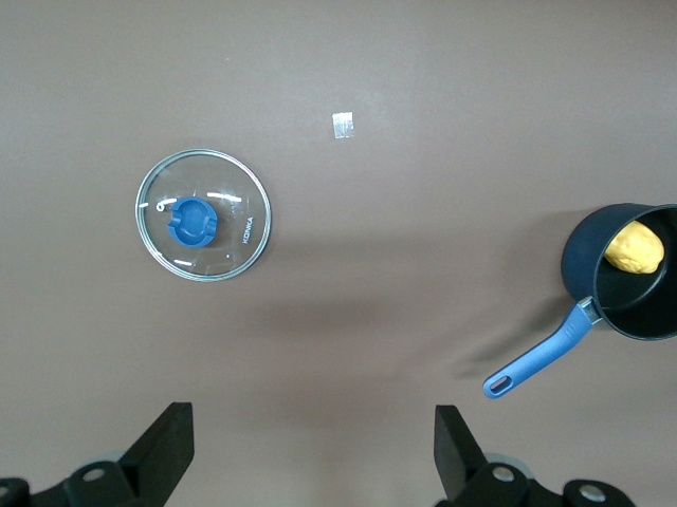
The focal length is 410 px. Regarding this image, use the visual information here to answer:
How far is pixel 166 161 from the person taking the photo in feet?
1.695

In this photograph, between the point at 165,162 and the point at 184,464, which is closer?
the point at 184,464

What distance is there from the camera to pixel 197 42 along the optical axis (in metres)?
0.488

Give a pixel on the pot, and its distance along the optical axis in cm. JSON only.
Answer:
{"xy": [629, 278], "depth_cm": 56.1}

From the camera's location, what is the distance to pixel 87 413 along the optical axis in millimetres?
596

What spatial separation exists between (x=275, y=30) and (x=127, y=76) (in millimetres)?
189

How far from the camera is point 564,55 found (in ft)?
1.656

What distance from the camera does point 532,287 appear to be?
57.4 cm

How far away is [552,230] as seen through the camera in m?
0.556

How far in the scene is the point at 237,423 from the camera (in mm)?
608

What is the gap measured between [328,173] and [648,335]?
1.494 ft

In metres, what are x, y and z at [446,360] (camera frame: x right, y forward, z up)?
(0.153, 0.596, -0.150)

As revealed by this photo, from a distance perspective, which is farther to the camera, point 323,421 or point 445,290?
point 323,421

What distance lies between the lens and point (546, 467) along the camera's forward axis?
0.639m

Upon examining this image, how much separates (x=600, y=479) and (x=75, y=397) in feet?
2.666

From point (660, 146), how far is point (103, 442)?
0.887 meters

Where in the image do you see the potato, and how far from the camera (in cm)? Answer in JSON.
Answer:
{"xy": [635, 250], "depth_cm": 51.8}

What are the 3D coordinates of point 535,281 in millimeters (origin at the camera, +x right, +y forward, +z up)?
(272, 572, -33)

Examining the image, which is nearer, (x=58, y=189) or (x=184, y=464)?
(x=184, y=464)
